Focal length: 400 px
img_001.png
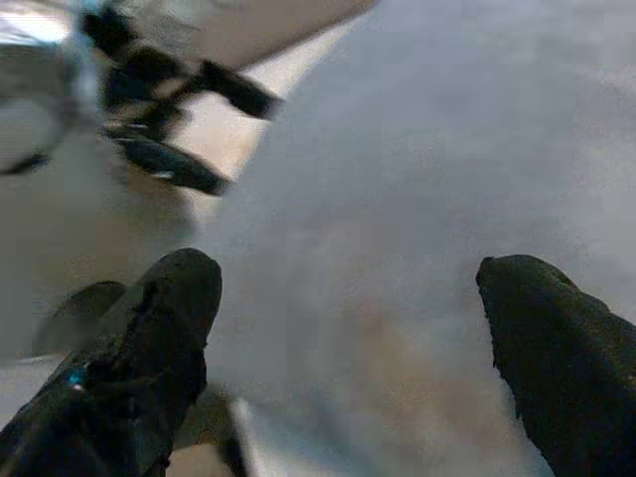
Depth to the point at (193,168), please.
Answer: 25.4 centimeters
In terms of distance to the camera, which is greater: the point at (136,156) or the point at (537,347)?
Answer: the point at (136,156)
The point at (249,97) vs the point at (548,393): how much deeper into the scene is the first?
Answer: 20.8 centimeters
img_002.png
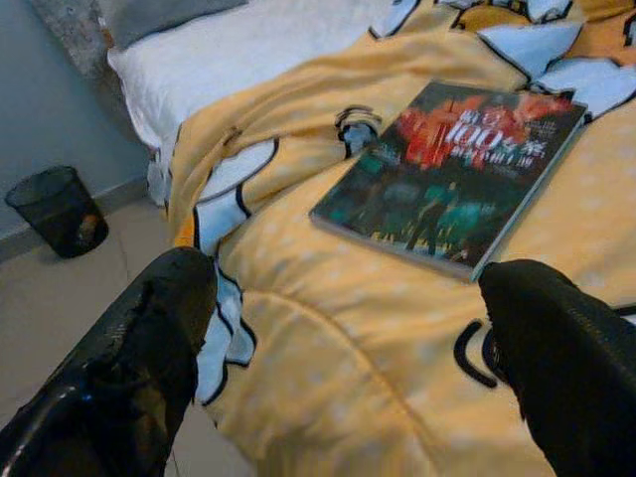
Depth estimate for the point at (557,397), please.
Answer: 7.3 centimeters
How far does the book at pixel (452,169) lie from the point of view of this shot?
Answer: 31.1 centimeters
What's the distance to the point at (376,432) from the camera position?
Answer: 21.6 centimeters
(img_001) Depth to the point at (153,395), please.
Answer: 6.5 centimeters
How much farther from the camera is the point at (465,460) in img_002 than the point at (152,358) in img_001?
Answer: 12.0 centimeters
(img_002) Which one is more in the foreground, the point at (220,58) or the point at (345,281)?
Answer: the point at (345,281)
